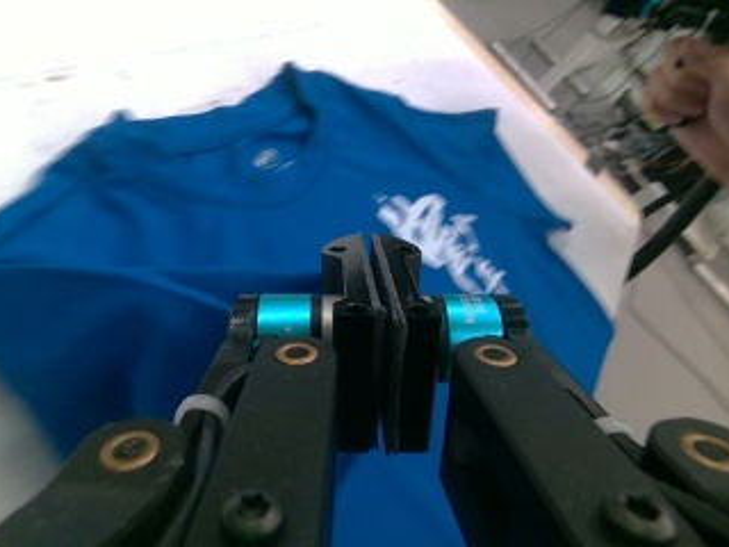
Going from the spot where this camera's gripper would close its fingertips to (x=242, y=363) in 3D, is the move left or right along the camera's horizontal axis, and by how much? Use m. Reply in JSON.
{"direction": "left", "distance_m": 0.021}

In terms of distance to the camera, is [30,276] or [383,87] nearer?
[30,276]

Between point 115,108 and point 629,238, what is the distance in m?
0.45

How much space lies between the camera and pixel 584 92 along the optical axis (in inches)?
120.02

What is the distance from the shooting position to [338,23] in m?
0.38

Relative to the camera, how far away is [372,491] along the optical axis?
0.613 feet

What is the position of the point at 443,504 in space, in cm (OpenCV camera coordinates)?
(3.2, 9.4, 20.4)

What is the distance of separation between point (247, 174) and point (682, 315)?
2.62 m

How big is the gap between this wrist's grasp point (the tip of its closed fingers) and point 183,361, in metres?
0.08

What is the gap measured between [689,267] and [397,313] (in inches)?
125.48

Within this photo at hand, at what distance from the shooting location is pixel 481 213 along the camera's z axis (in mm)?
343

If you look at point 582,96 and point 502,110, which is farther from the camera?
point 582,96

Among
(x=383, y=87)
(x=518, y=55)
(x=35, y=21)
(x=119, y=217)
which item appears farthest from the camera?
(x=518, y=55)

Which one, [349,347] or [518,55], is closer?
[349,347]

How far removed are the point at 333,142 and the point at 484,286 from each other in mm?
122

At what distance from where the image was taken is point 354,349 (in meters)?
0.09

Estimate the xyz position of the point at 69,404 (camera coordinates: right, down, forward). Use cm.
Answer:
(-8.8, 3.9, 14.1)

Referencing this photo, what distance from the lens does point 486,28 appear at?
2.83m

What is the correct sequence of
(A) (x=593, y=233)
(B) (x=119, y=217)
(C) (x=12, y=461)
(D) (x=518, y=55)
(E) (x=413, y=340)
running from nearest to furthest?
(E) (x=413, y=340)
(C) (x=12, y=461)
(B) (x=119, y=217)
(A) (x=593, y=233)
(D) (x=518, y=55)

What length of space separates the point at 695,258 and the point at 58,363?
10.532 feet

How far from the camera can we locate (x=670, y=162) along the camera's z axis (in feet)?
8.64

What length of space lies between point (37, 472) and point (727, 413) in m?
2.55

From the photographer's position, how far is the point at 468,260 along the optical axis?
30.5 cm

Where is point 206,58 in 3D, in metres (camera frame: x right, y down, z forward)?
(-0.089, -0.121, 0.270)

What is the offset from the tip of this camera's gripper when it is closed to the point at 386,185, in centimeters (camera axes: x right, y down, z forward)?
(1.2, -5.4, 18.5)

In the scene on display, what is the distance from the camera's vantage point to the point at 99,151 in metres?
0.18

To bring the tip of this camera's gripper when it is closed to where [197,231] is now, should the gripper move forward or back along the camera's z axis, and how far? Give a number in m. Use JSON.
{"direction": "forward", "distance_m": 0.089}
